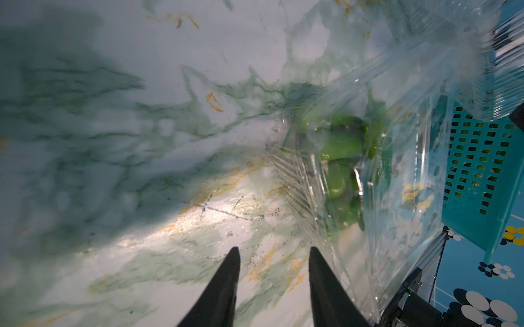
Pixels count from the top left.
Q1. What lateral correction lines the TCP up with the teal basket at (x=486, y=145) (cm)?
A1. right: 29.1 cm

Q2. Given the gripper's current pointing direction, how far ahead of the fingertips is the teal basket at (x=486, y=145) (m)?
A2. 0.161 m

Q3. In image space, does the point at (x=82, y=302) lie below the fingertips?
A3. yes

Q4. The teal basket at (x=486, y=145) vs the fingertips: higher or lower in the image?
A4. higher

